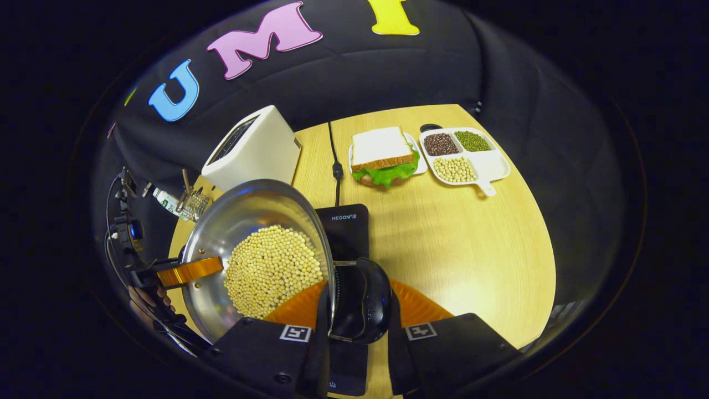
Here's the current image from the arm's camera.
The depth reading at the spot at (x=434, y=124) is 0.354 metres.
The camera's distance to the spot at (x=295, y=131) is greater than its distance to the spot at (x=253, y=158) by 0.361 metres.
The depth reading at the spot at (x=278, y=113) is 0.337 metres.
